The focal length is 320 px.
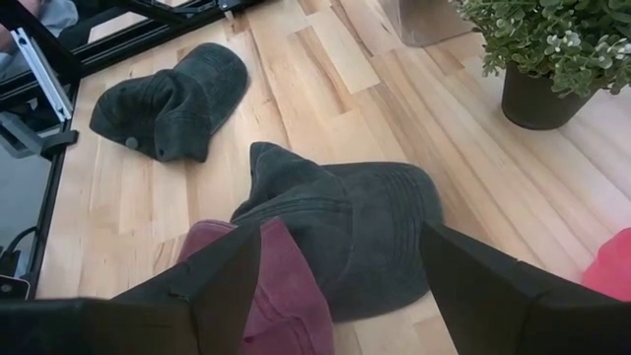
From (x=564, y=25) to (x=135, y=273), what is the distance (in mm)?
429

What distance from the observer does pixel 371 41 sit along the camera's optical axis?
1.490ft

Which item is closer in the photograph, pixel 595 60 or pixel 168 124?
pixel 595 60

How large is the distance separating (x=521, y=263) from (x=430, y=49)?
0.406 meters

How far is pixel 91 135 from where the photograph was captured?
49.8cm

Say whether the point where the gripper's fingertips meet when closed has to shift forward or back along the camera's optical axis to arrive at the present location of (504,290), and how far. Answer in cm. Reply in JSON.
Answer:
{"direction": "back", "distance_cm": 4.3}

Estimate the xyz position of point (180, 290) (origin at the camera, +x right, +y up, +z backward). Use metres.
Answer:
(-0.025, -0.021, -0.060)

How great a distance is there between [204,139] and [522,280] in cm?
39.7

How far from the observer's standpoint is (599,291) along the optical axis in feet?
0.766

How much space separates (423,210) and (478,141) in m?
0.125

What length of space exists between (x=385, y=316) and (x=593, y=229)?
0.187 meters

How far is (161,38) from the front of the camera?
0.590 metres

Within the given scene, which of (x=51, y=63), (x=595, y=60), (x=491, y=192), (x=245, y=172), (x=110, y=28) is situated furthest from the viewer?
(x=110, y=28)

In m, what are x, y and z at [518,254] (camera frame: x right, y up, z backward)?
(0.172, -0.063, -0.267)

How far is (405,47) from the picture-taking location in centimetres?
43.2

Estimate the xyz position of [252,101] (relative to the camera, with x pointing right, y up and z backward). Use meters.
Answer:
(-0.085, 0.110, -0.448)

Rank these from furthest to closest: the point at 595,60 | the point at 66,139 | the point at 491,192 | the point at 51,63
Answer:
1. the point at 51,63
2. the point at 66,139
3. the point at 491,192
4. the point at 595,60

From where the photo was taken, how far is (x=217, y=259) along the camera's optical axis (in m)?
0.074

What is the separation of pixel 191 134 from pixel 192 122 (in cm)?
1.6

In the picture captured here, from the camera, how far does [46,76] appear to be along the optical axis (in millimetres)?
526

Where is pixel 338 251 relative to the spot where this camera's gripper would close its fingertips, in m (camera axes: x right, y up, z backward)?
(0.010, -0.039, -0.147)

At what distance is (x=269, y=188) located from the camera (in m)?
0.304

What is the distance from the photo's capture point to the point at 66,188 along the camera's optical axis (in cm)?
44.6

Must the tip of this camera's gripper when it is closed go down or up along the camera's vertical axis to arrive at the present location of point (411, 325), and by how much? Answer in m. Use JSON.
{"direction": "down", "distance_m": 0.100}

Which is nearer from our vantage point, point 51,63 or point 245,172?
point 245,172

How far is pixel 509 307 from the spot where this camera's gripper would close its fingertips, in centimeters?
5.4

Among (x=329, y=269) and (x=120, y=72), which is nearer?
(x=329, y=269)
